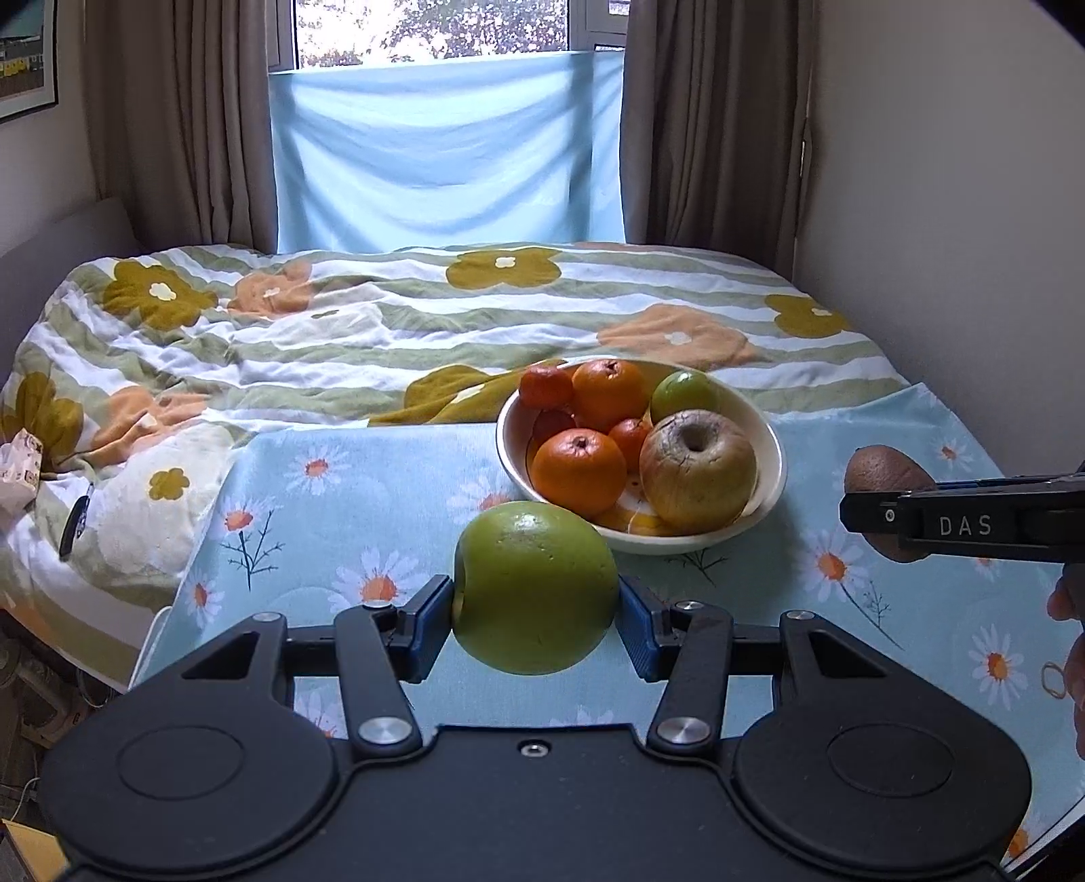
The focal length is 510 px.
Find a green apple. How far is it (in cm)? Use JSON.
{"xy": [536, 574], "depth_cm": 12.5}
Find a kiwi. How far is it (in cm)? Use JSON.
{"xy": [879, 467], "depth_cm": 20.0}
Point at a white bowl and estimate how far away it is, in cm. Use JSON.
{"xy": [514, 424], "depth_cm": 35.2}
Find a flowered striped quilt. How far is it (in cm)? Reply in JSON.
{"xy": [156, 362], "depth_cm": 82.1}
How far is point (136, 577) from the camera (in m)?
0.501
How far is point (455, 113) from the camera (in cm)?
123.7
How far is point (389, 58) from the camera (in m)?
1.115
